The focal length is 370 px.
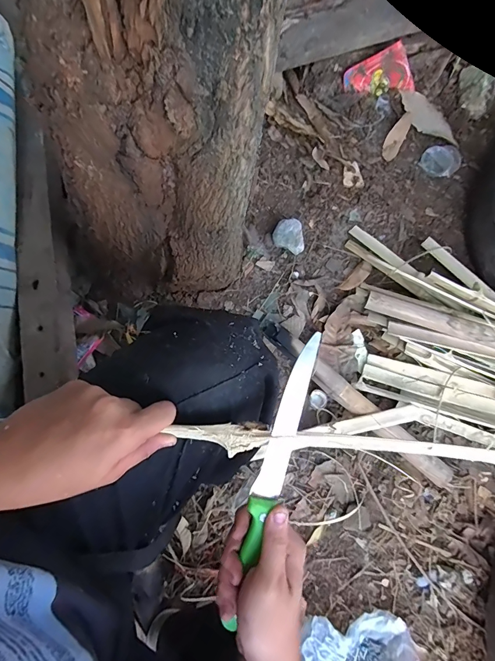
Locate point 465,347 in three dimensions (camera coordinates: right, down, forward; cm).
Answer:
(44.2, 3.5, 74.1)

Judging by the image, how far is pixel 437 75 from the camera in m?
0.96

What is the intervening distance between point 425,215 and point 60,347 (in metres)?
0.87

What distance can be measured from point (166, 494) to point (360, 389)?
0.53 metres

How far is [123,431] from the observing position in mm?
262

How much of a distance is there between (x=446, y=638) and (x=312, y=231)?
85.1 centimetres

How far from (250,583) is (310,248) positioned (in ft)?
2.35

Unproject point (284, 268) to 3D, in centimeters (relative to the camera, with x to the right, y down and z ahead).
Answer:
(8.6, -14.5, 85.2)

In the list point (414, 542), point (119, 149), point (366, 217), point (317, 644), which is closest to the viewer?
point (119, 149)

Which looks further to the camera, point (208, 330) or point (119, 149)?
point (119, 149)

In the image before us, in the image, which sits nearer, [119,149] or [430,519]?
[119,149]

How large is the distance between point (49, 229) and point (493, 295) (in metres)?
0.90

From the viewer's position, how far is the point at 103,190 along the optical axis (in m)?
0.48

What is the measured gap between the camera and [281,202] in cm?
89.5

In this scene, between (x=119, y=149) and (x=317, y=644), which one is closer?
(x=119, y=149)

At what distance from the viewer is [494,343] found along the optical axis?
0.71 m

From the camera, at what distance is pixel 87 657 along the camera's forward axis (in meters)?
0.28

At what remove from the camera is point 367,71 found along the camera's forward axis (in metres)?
0.93

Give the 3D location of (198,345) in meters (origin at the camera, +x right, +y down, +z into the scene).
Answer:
(-0.042, 0.013, 0.309)

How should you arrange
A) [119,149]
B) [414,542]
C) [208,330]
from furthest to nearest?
[414,542], [119,149], [208,330]

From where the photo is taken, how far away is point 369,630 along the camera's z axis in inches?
26.33

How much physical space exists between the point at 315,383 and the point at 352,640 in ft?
1.49

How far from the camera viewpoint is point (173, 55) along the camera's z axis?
1.164 feet
